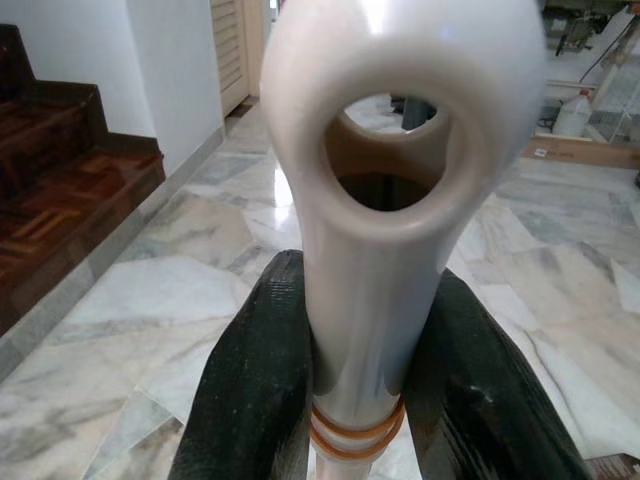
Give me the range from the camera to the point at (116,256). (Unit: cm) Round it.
About 119 cm.
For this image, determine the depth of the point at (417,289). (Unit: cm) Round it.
That's 6 cm.
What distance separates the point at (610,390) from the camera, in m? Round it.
Somewhere near 0.92 m.
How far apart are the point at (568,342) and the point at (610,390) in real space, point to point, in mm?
I'd say 135 mm.
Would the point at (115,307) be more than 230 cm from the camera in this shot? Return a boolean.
False
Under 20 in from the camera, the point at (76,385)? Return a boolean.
False
